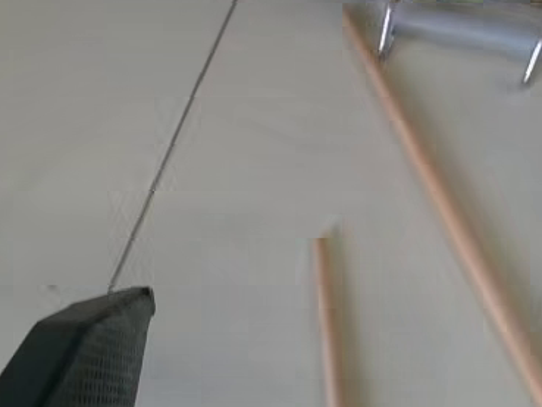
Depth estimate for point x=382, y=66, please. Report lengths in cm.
I'd say 24.7 centimetres.
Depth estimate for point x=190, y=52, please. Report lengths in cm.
I'd say 27.7 centimetres.
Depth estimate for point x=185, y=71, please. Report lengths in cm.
I'd say 27.3 centimetres.
